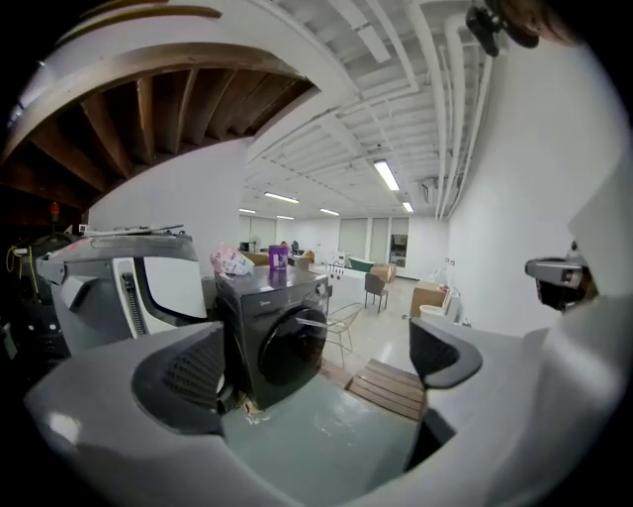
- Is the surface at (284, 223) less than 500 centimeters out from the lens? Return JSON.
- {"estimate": false}
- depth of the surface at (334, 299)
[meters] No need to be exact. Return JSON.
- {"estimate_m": 3.36}
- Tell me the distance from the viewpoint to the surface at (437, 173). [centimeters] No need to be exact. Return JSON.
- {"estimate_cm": 224}
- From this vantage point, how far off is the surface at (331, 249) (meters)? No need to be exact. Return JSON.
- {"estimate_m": 6.22}
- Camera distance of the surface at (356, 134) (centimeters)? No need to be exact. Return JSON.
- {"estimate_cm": 170}
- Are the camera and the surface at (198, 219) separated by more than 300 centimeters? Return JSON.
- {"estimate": false}
